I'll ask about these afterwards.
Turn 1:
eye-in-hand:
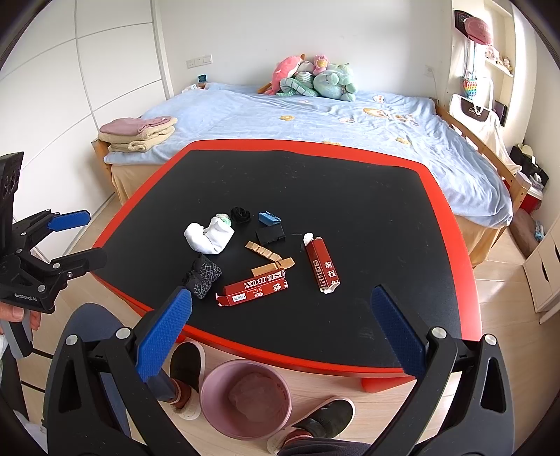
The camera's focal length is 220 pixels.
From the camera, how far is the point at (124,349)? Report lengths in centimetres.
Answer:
It's 5.4 centimetres away.
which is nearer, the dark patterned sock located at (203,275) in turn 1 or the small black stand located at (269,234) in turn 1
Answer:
The dark patterned sock is nearer.
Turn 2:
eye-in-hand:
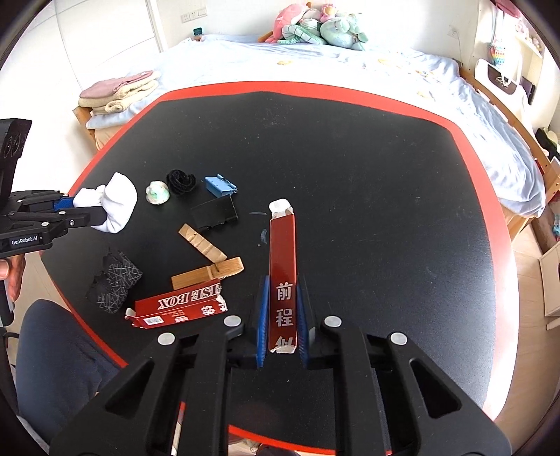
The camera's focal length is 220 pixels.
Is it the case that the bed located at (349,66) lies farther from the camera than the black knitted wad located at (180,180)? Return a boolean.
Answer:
True
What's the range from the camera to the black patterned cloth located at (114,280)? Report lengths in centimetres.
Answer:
Roughly 14.8 centimetres from the viewpoint.
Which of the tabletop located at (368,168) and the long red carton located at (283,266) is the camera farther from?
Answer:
It would be the tabletop.
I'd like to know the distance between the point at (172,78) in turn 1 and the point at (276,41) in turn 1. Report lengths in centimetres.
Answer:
About 105.1 centimetres.
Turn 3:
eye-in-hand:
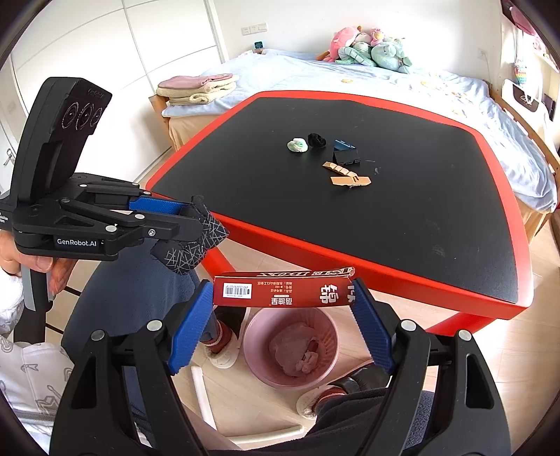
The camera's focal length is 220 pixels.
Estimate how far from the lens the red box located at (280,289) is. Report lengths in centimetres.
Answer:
It's about 11.1 centimetres away.
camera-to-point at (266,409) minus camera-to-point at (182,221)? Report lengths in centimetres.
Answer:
Roughly 32.3 centimetres farther from the camera.
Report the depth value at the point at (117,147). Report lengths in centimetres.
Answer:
110.1 centimetres, roughly.
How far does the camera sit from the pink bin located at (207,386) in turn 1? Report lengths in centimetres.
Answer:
Depth: 38.5 centimetres.
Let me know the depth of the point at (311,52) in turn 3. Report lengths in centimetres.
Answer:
It's 130.0 centimetres away.
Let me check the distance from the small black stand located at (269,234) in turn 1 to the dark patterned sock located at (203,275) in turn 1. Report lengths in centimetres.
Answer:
Around 11.7 centimetres.
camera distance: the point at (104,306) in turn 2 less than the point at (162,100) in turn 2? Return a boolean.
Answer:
True
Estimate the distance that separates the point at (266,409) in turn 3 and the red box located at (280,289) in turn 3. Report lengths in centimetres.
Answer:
Around 61.3 centimetres.
